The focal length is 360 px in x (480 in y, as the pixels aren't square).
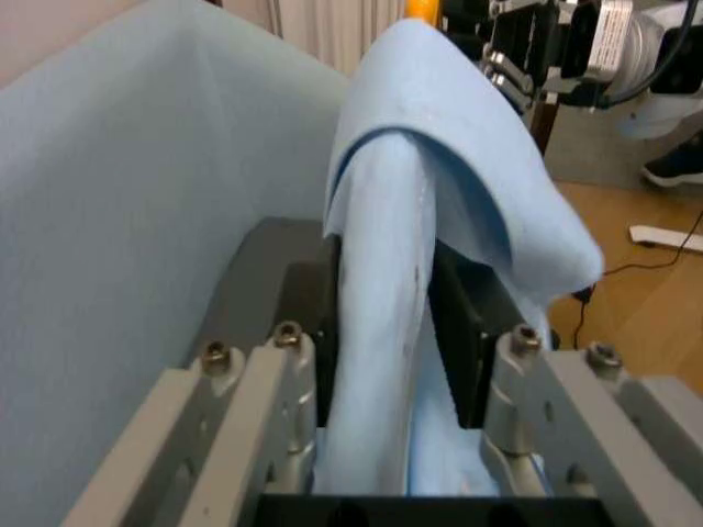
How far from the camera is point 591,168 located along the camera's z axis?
4.701ft

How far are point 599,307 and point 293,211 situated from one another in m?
0.953

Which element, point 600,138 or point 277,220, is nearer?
point 277,220

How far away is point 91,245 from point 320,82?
0.410 meters

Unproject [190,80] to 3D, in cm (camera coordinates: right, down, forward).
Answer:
(-27.3, -24.3, 61.6)

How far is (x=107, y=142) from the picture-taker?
1.562 ft

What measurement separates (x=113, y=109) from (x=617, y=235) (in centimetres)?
147.7

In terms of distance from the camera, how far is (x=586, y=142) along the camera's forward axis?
5.011ft

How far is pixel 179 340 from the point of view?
0.640 metres

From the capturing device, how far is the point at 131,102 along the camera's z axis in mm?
510

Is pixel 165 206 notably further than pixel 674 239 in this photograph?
No

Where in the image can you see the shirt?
(380,317)

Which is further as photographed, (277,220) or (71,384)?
(277,220)

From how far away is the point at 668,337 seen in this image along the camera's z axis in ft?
3.342

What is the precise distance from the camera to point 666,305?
3.521ft

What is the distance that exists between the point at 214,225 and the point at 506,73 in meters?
0.570

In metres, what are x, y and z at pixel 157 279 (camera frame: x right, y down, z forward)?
(-0.310, 0.015, 0.578)

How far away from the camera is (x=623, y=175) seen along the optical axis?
4.603 ft
